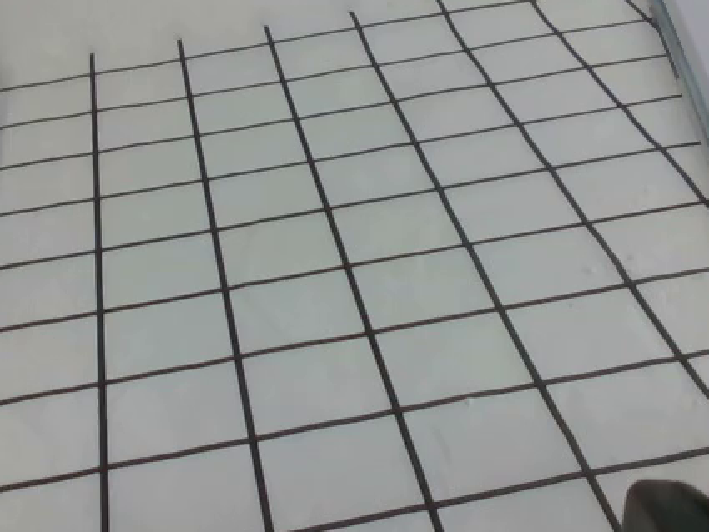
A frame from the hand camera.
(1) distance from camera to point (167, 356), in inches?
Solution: 15 in
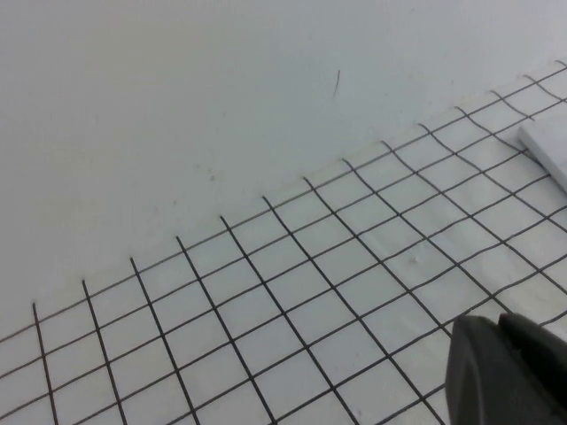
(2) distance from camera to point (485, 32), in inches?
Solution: 25 in
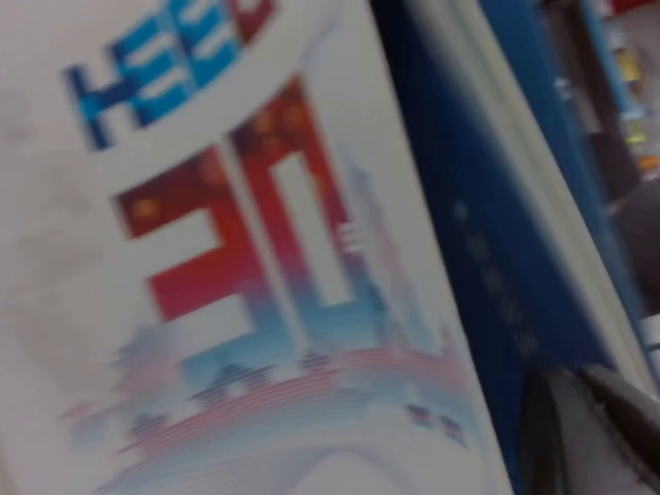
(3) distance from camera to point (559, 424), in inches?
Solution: 4 in
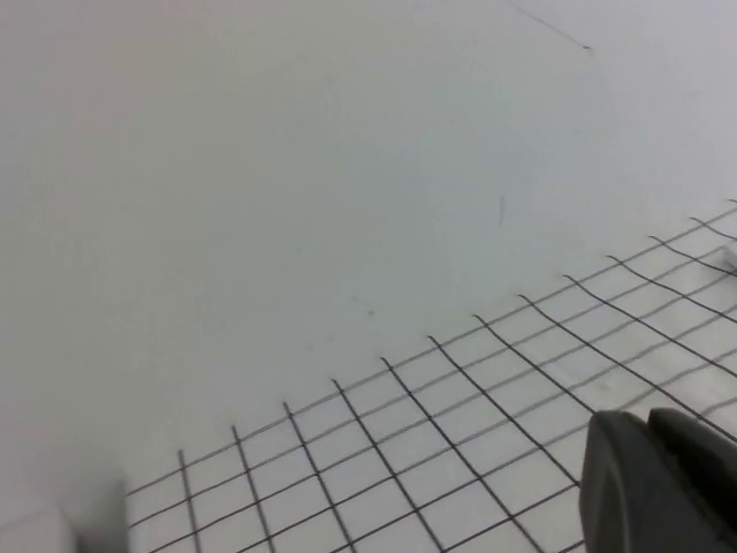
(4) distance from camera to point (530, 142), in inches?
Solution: 26 in
